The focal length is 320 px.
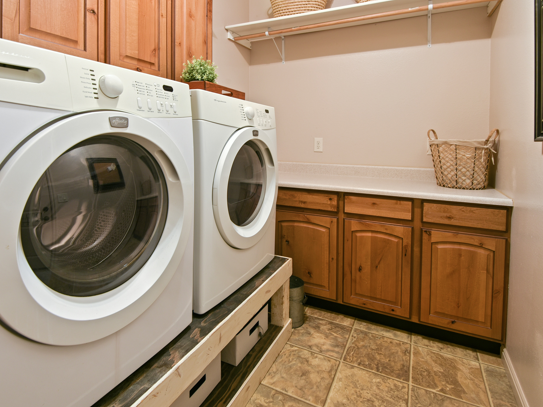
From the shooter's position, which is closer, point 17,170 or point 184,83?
point 17,170

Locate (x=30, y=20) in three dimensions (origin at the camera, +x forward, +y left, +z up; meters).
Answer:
(1.02, 0.76, 0.57)

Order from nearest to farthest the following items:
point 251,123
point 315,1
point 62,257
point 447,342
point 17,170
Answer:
point 17,170 < point 62,257 < point 251,123 < point 447,342 < point 315,1

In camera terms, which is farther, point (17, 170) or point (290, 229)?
point (290, 229)

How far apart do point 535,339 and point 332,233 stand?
1.04 meters

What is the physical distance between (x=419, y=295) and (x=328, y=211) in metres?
0.68

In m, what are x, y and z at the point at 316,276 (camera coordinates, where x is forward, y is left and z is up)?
(2.06, -0.29, -0.46)

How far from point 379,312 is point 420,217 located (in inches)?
24.6

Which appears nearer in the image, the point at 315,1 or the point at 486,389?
the point at 486,389

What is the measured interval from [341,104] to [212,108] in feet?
5.01

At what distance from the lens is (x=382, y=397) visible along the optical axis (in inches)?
55.2

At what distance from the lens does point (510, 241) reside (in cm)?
155

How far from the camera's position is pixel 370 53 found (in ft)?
7.57

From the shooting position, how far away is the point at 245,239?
54.3 inches

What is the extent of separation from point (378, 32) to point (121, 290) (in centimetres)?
231

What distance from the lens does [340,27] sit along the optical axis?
2381 mm

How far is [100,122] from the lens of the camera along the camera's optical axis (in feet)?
2.42

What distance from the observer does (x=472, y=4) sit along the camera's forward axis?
1887 mm

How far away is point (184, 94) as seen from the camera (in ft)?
3.33

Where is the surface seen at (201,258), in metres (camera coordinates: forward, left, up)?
(1.15, 0.25, -0.20)

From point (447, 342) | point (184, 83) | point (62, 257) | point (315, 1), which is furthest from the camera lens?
point (315, 1)

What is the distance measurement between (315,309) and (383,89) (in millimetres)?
1593

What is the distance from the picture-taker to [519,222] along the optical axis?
142 cm
